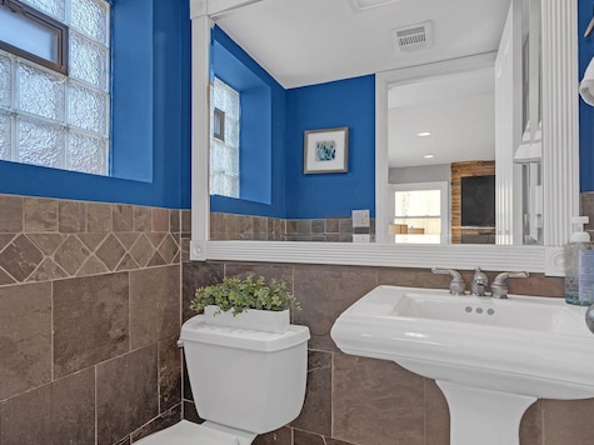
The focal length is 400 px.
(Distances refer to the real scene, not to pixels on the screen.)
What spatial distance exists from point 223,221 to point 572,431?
4.41 ft

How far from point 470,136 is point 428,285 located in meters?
0.50

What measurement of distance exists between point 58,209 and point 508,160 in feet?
4.66

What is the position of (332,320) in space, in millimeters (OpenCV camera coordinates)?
(124, 360, 1474)

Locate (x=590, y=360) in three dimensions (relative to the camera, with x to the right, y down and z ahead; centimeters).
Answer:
(50, 24, 73)

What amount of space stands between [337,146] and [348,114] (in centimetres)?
13

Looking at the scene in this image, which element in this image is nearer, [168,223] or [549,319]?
[549,319]

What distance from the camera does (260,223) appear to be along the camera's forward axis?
1645 millimetres

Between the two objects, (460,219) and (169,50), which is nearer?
(460,219)

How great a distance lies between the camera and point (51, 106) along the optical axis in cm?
139

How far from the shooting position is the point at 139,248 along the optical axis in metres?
1.49

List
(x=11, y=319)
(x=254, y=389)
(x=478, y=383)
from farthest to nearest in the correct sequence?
1. (x=254, y=389)
2. (x=11, y=319)
3. (x=478, y=383)

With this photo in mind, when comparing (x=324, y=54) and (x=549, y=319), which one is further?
(x=324, y=54)

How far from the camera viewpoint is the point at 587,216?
1.19 metres

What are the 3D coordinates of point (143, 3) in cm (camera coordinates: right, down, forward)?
(-64, -91, 162)

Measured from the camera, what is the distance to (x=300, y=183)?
162 cm

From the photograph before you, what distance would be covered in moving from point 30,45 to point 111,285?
2.91 ft

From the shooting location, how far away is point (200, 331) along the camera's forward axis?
1387mm

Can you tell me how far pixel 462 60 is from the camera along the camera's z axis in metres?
1.38

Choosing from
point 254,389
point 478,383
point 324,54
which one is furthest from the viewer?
point 324,54

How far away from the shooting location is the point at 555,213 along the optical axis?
1215 mm

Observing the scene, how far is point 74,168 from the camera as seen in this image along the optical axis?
4.82 feet

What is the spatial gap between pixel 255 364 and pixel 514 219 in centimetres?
93
